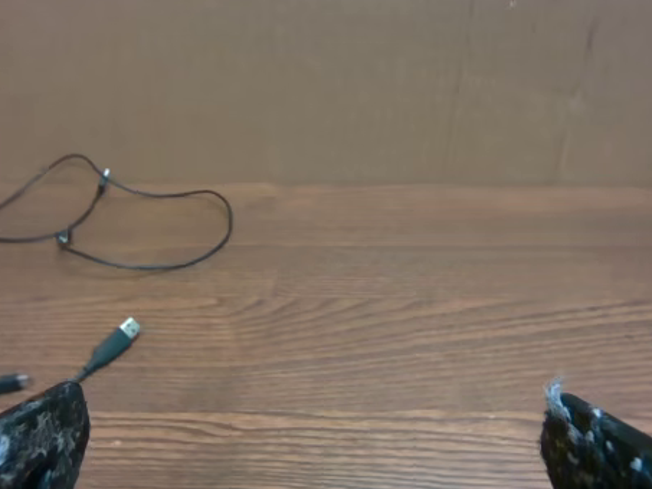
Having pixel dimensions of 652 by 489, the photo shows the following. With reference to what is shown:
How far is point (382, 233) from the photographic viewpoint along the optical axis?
50.4 centimetres

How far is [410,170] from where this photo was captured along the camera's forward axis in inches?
24.25

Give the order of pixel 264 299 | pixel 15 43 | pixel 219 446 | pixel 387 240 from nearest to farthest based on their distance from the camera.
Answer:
pixel 219 446
pixel 264 299
pixel 387 240
pixel 15 43

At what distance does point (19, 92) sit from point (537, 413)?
64.7cm

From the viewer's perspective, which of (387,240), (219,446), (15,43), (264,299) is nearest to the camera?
(219,446)

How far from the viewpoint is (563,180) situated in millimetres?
624

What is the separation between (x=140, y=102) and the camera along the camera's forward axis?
571mm

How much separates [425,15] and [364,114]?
0.421 ft

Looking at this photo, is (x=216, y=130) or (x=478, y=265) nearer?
(x=478, y=265)

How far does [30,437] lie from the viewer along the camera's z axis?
7.6 cm

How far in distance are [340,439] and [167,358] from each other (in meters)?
0.141

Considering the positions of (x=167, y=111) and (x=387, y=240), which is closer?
(x=387, y=240)

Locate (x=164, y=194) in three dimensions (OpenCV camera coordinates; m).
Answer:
(-0.203, -0.063, 0.588)

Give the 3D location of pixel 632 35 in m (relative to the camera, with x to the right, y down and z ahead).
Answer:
(0.353, -0.241, 0.537)

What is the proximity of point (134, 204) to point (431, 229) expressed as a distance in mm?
352

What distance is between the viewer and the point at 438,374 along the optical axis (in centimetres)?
32.7

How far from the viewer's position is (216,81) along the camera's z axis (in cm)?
55.9

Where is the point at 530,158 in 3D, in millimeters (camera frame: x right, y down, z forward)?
(266, -111, 609)

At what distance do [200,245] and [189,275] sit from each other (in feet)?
0.181

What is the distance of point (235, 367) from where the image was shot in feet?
1.089

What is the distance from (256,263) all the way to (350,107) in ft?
0.799

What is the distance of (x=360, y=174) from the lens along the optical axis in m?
0.619

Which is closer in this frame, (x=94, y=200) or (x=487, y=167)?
(x=94, y=200)
